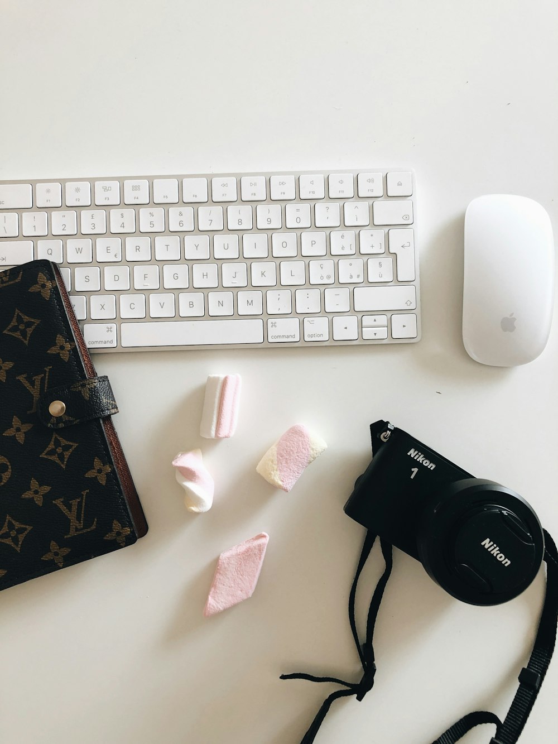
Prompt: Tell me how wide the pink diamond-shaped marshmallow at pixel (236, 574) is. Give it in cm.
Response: 2.9

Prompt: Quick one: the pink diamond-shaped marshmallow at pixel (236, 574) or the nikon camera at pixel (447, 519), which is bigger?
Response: nikon camera

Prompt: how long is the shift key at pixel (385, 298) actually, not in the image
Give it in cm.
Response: 4.0

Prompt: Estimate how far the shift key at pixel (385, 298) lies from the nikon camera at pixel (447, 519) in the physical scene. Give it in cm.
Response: 14.1

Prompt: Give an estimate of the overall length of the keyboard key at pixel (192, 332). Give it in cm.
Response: 9.1

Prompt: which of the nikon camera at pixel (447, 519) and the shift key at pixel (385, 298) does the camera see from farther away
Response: shift key

